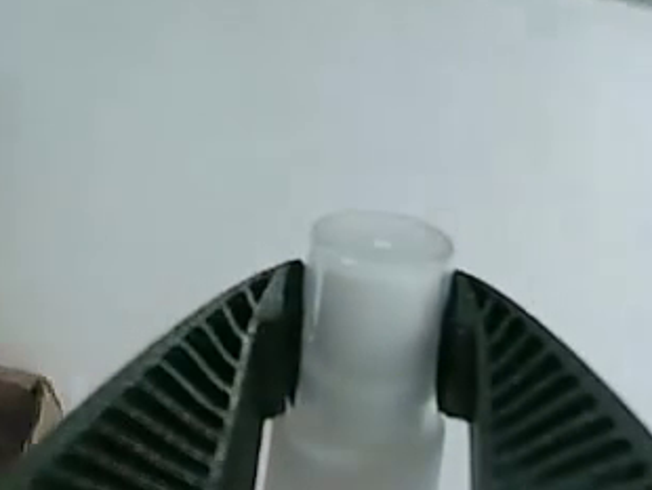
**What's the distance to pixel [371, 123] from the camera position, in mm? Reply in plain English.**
The distance between the lens and pixel [371, 123] is 378 mm.

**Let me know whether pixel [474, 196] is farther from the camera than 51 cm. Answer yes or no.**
no

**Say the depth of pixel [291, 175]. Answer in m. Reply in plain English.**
Looking through the camera, pixel [291, 175] is about 0.368 m away.

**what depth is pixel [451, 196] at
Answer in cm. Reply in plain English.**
From the viewpoint of this photo, pixel [451, 196] is 37.2 cm away.

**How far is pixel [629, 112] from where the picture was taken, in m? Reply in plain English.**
Looking through the camera, pixel [629, 112] is about 0.392 m away.

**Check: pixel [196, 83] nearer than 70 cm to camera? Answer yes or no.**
yes

